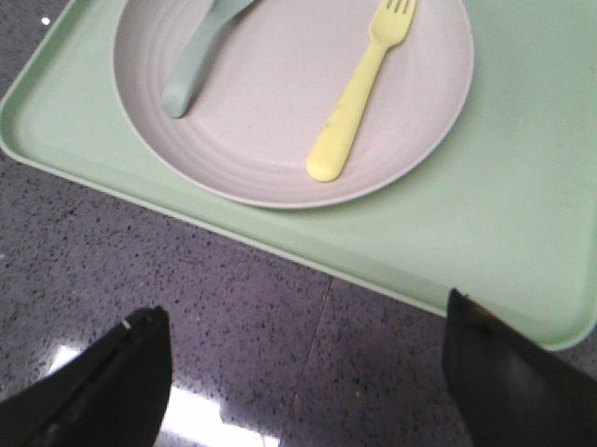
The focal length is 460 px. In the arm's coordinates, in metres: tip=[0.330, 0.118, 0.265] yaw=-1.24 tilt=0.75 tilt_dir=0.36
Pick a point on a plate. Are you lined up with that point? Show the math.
Plate: pixel (283, 65)
Going straight down, the gripper lands at: (314, 371)
Gap right in the picture ≈ -0.015 m
Gap up in the picture ≈ 0.199 m
Picture right, in the arm's axes = (cos(yaw), sin(yaw)) = (cos(-1.24), sin(-1.24)) = (0.325, -0.946)
Picture up, in the arm's axes = (-sin(yaw), cos(yaw)) = (0.946, 0.325)
Move = gap right × picture right + gap up × picture up = -0.015 × (0.325, -0.946) + 0.199 × (0.946, 0.325) = (0.183, 0.079) m
New position = tip + move = (0.330, 0.118) + (0.183, 0.079) = (0.513, 0.197) m
Distance to move = √(0.183² + 0.079²) = 0.199 m
Lined up (within 0.02 m)? 0.199 ≥ 0.02, so no
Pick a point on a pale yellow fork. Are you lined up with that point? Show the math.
Pale yellow fork: pixel (393, 19)
Going straight down, the gripper lands at: (314, 371)
Gap right in the picture ≈ 0.062 m
Gap up in the picture ≈ 0.230 m
Picture right, in the arm's axes = (cos(yaw), sin(yaw)) = (cos(-1.24), sin(-1.24)) = (0.325, -0.946)
Picture up, in the arm's axes = (-sin(yaw), cos(yaw)) = (0.946, 0.325)
Move = gap right × picture right + gap up × picture up = 0.062 × (0.325, -0.946) + 0.230 × (0.946, 0.325) = (0.238, 0.016) m
New position = tip + move = (0.330, 0.118) + (0.238, 0.016) = (0.568, 0.134) m
Distance to move = √(0.238² + 0.016²) = 0.239 m
Lined up (within 0.02 m)? 0.239 ≥ 0.02, so no
